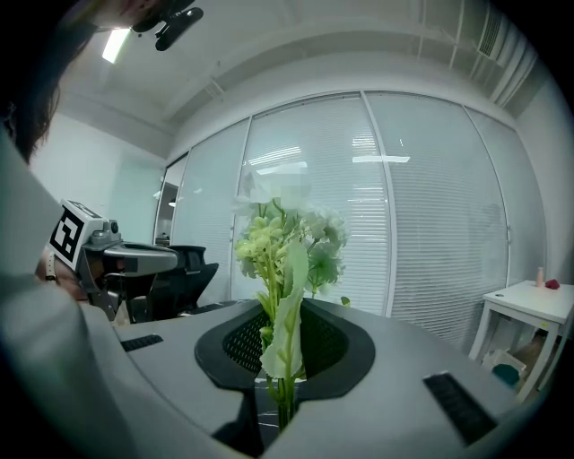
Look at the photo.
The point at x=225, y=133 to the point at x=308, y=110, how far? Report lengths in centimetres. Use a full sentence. The vector from the point at x=225, y=133 to the point at x=308, y=110 has a length of 94.4 centimetres.
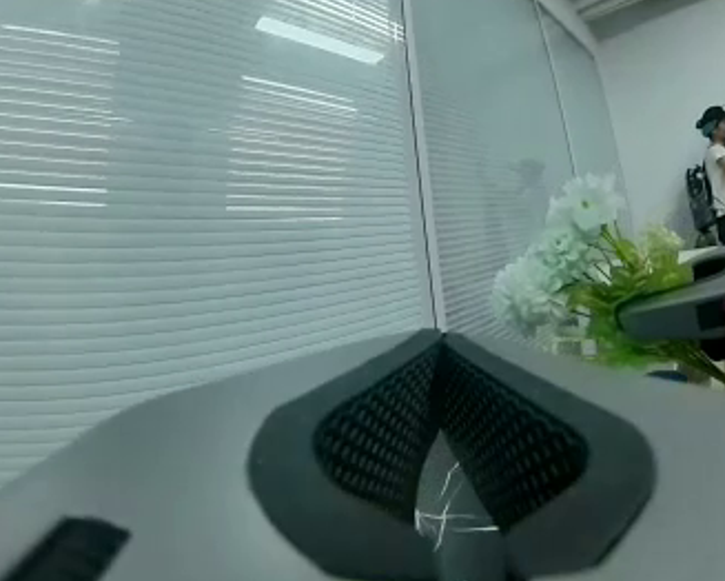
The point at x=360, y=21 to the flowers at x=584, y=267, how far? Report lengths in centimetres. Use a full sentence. The vector from the point at x=360, y=21 to the flowers at x=584, y=267 has a length of 84.1 centimetres.
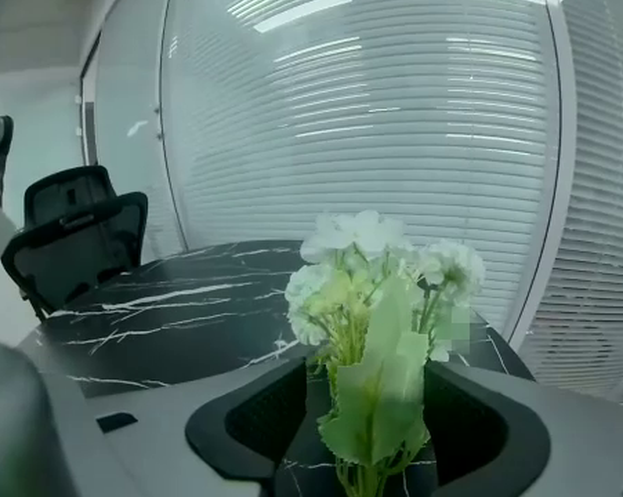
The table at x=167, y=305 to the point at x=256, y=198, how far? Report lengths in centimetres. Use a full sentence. The vector from the table at x=167, y=305 to the point at x=256, y=198 has a length of 34.3 centimetres.
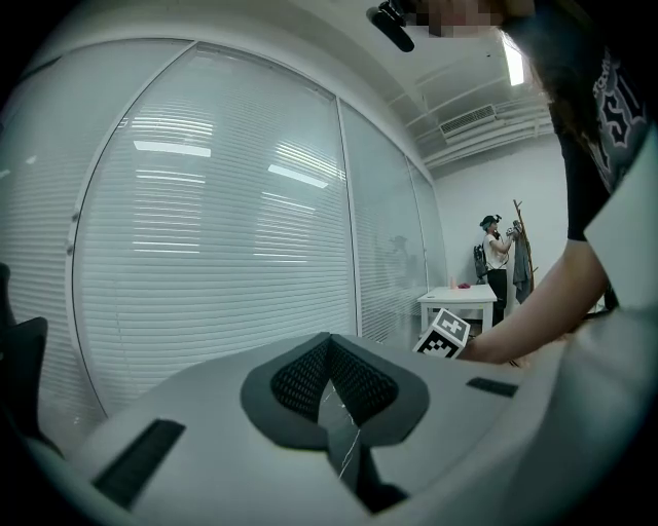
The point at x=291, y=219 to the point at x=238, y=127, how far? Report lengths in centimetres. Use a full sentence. The vector from the point at x=291, y=219 to the point at x=238, y=127 has a length of 45.4 centimetres.
